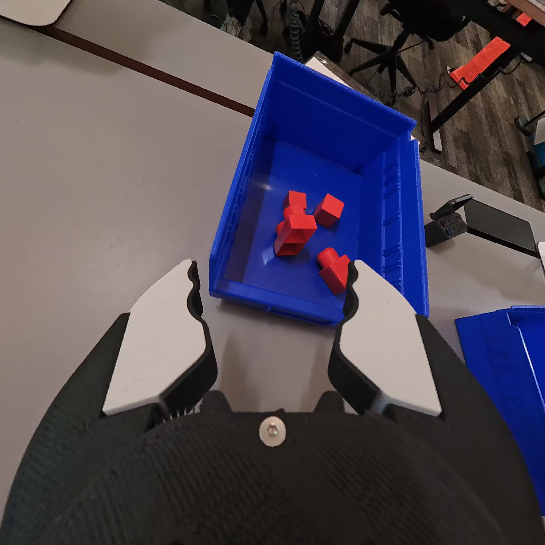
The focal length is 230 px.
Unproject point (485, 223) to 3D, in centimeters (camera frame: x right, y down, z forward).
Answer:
(55.2, -12.8, 59.2)

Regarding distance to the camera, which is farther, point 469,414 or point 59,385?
point 59,385

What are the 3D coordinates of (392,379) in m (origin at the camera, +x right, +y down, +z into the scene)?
(0.034, 0.030, 0.064)

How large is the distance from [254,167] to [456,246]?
0.503m

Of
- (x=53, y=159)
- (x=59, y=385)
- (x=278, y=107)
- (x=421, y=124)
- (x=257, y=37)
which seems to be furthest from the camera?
(x=421, y=124)

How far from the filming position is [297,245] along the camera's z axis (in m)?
0.301

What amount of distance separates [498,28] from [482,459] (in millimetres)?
1996

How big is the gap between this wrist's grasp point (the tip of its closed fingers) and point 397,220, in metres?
0.225

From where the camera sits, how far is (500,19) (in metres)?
1.119

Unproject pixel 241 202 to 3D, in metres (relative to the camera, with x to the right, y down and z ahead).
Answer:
(-0.037, -0.084, 0.275)

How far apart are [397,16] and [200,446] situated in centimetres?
238.0

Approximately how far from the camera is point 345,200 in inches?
14.70

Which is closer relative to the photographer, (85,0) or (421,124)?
(85,0)

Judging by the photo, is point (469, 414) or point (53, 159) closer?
point (469, 414)

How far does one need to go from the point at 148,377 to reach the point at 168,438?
0.069ft

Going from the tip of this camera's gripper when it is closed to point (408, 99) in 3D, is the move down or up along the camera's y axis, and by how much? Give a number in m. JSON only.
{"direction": "up", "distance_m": 1.461}

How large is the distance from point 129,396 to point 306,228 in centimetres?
22.4

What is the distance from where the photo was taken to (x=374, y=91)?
71.56 inches

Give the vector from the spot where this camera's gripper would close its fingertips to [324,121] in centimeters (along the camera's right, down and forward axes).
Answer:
(7.6, -21.4, 19.2)

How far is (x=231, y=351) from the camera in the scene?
258 mm

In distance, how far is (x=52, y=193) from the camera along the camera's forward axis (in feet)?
0.828

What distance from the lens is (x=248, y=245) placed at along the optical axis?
0.299 m

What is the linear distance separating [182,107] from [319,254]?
0.297m

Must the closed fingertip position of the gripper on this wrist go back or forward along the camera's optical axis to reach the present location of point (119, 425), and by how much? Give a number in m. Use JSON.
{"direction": "back", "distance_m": 0.091}

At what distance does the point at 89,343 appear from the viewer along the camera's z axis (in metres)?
0.222

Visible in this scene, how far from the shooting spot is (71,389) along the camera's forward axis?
6.2 centimetres

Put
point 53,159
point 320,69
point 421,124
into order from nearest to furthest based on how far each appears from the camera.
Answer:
point 53,159 → point 320,69 → point 421,124
